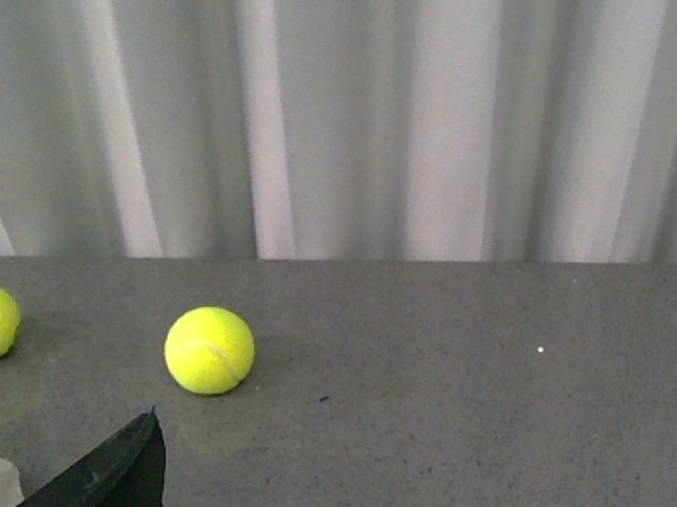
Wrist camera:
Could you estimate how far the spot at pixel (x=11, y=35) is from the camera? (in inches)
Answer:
Around 25.8 inches.
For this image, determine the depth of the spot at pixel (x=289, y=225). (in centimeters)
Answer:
Around 72.5 centimeters.
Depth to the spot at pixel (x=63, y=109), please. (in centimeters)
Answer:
Around 70.1 centimeters.
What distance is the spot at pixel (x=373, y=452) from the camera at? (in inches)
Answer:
Around 18.9 inches.
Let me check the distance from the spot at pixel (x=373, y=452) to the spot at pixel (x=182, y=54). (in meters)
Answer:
Around 0.410 meters.
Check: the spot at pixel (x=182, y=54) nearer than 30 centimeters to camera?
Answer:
Nope.
